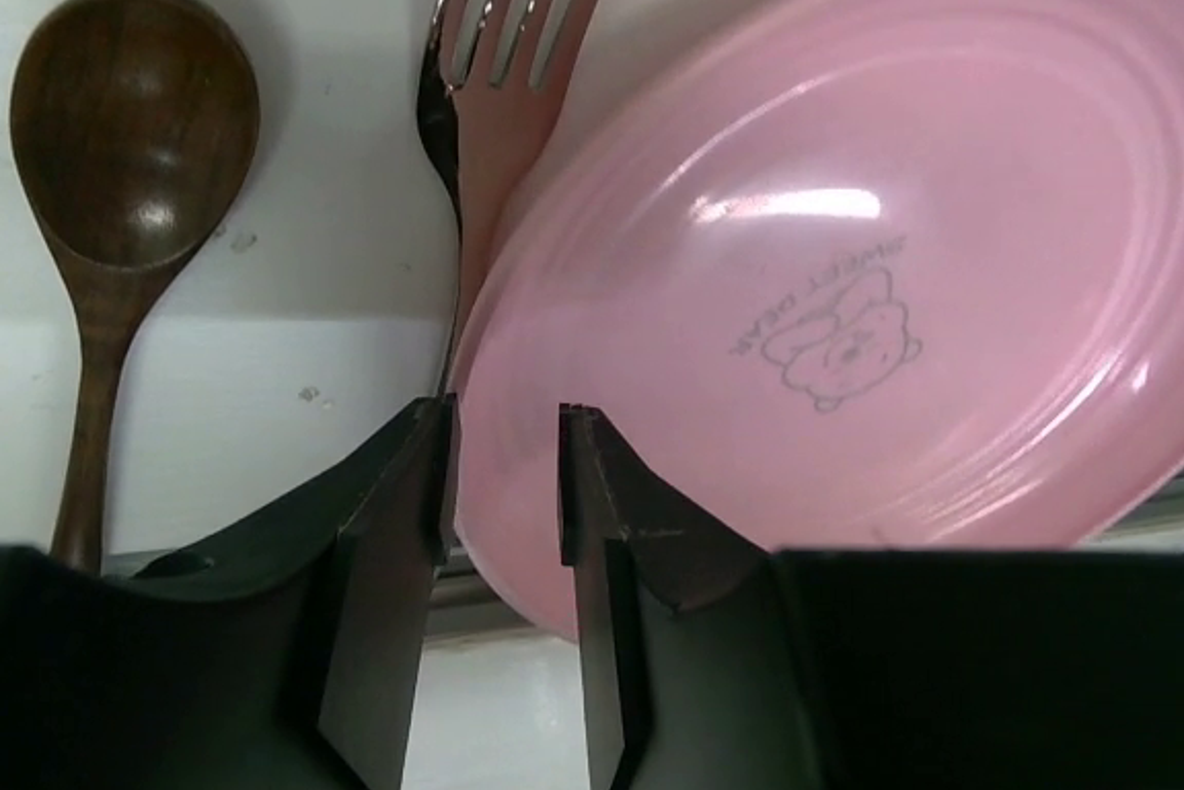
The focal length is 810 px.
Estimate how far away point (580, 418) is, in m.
0.134
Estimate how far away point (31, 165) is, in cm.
11.4
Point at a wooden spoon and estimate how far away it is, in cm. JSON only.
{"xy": [134, 105], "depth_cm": 10.8}
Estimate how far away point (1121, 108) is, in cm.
17.1
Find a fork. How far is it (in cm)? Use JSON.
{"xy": [490, 105], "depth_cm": 13.8}
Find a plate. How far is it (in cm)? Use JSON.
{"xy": [866, 270], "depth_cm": 18.4}
